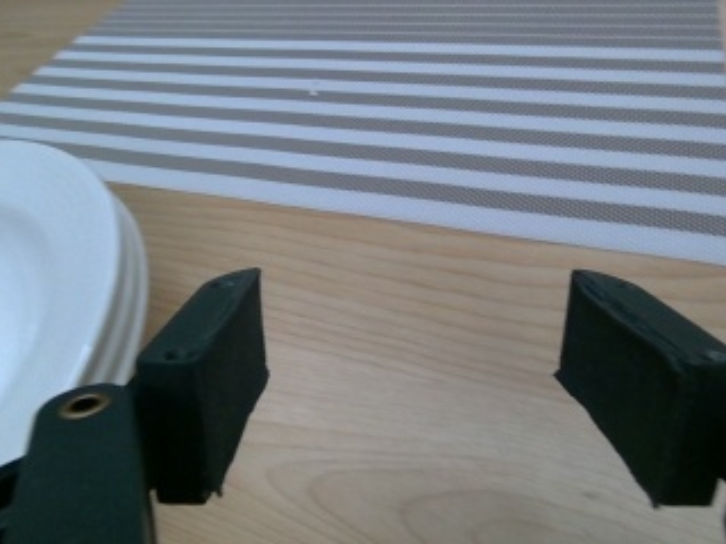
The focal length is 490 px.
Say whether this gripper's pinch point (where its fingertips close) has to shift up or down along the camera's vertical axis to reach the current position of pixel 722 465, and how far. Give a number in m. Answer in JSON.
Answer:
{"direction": "down", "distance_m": 0.019}

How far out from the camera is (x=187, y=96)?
1.030 feet

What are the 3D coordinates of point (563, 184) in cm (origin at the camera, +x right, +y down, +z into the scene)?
(8.8, -3.8, 21.4)

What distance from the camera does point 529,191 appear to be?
215 millimetres

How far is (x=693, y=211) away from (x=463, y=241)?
92mm

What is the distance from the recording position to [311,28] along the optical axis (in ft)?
1.118

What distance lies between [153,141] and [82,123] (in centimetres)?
6.6

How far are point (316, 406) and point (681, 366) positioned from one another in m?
0.126

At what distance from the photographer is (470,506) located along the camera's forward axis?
0.144 meters

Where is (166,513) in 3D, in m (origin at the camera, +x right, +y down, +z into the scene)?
(-0.063, 0.078, 0.158)

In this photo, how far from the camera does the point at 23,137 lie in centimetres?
32.1

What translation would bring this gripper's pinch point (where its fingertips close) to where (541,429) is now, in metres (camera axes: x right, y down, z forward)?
(0.045, 0.041, 0.042)

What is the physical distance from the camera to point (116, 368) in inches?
5.85

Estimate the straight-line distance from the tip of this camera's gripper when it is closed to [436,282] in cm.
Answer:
8.5

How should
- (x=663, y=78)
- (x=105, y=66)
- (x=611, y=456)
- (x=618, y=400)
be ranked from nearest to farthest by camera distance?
(x=618, y=400) < (x=611, y=456) < (x=663, y=78) < (x=105, y=66)

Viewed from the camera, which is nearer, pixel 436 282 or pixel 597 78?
pixel 436 282

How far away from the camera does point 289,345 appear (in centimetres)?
18.9

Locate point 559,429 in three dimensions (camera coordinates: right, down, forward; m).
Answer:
(0.062, 0.050, 0.153)

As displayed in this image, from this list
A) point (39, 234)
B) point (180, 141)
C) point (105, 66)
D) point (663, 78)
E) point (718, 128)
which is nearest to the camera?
point (39, 234)

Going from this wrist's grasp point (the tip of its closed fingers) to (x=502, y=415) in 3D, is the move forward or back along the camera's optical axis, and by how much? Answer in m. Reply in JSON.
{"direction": "forward", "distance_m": 0.047}

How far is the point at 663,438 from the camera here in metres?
0.070

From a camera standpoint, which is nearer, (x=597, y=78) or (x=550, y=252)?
(x=550, y=252)

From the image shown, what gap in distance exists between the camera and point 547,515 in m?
0.140

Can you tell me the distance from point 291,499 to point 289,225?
0.391ft

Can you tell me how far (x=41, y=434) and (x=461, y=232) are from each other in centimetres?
17.2

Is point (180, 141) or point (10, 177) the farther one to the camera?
point (180, 141)

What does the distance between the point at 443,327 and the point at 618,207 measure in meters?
0.092
